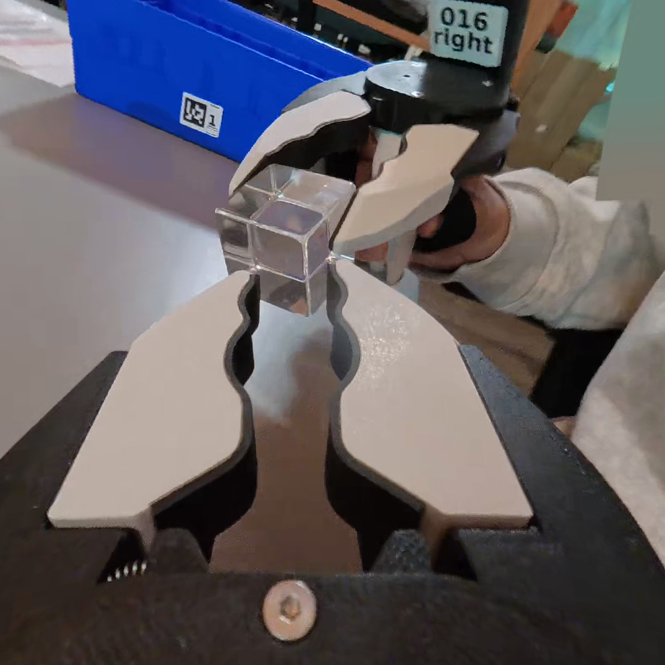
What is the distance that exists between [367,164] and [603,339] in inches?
10.35

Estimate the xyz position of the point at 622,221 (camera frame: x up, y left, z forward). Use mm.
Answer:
(81, -204, 335)

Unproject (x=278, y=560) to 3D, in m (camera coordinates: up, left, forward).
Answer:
(-0.087, 0.022, 0.181)

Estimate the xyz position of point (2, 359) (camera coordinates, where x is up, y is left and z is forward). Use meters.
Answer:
(-0.011, 0.148, 0.191)

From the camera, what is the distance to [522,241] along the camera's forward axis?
11.71 inches

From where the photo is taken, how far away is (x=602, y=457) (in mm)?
259

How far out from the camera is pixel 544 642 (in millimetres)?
52

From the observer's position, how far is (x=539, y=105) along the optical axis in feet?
12.627

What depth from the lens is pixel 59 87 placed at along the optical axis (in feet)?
1.340

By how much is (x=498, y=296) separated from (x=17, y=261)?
307mm

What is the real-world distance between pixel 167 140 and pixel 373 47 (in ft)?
5.310

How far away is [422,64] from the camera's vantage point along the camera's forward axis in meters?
0.243

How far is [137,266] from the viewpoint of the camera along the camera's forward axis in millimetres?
268

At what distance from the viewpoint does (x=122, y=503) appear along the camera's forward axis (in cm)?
6.5

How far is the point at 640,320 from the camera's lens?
29.3 centimetres

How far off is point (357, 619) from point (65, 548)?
3.9 cm

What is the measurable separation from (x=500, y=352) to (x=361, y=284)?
1.615m
